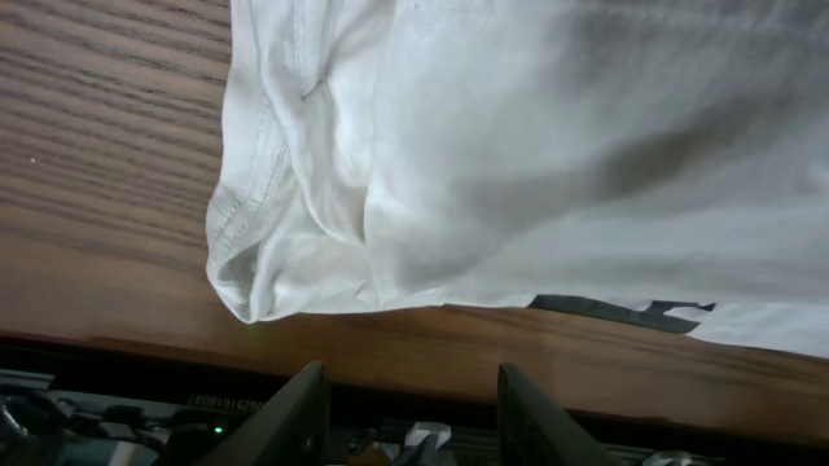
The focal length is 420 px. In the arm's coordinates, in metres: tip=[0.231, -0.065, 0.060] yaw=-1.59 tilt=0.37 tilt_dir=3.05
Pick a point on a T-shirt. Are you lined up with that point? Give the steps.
T-shirt: pixel (518, 154)
Spot straight below the gripper: (418, 207)
Error right in the image ≈ 0.030 m
Error up in the image ≈ 0.017 m
Image right, in the arm's axes = (cos(yaw), sin(yaw)) = (cos(-1.59), sin(-1.59)) = (-0.019, -1.000)
Image up, in the arm's axes = (-sin(yaw), cos(yaw)) = (1.000, -0.019)
Move = error right · image right + error up · image up = 0.030 · (-0.019, -1.000) + 0.017 · (1.000, -0.019) = (0.016, -0.030) m
New position = tip + move = (0.231, -0.065) + (0.016, -0.030) = (0.247, -0.095) m
Distance to move = √(0.016² + (-0.030)²) = 0.034 m
Lined up (within 0.02 m)? 0.034 ≥ 0.02, so no
